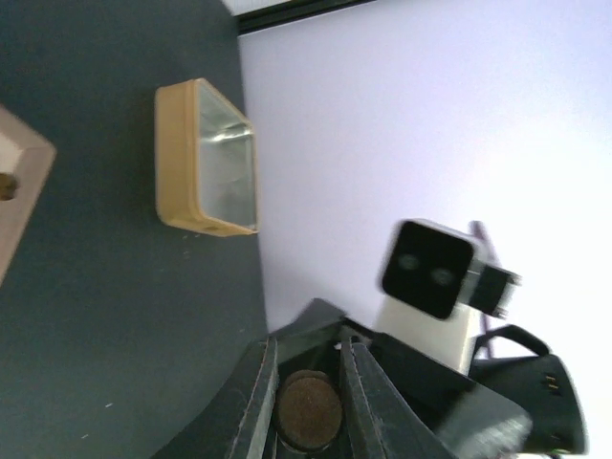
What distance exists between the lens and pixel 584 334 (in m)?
0.66

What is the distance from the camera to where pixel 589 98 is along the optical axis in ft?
2.17

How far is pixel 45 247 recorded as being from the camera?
304 millimetres

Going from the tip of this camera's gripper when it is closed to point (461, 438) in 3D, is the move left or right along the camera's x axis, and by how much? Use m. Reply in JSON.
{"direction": "right", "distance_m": 0.047}

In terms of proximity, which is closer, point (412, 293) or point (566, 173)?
point (412, 293)

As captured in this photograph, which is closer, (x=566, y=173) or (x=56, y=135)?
(x=56, y=135)

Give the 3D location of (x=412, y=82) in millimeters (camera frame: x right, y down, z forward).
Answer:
(208, -296, 738)

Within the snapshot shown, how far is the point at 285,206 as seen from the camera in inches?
31.04

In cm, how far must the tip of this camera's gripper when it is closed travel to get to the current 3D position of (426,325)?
12.0

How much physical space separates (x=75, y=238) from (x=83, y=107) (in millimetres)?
128

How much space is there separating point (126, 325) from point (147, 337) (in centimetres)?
3.6

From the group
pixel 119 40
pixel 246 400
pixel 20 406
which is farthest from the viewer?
pixel 119 40

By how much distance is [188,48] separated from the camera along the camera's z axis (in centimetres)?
56.6

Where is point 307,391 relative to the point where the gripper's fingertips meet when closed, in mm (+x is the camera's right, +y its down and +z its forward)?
(-1, 3, -12)

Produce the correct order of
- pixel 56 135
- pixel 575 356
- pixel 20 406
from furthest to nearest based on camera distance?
pixel 575 356 → pixel 56 135 → pixel 20 406

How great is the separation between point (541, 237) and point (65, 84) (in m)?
0.74

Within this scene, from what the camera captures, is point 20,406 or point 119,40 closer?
point 20,406

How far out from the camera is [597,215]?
65.7 centimetres

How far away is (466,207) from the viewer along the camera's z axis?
0.71 m

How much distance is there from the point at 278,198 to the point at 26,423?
57.9 cm

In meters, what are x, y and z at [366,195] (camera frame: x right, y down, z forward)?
(0.118, -0.073, 0.751)

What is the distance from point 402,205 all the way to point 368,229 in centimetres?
8.1

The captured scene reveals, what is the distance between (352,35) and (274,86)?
19.1 cm

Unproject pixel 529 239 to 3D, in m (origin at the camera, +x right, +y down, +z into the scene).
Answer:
(0.406, 0.013, 0.681)

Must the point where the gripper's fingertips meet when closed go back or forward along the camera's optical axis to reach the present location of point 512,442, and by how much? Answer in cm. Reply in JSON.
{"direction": "forward", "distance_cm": 4.6}

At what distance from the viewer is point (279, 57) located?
807mm

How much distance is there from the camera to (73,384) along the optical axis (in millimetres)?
315
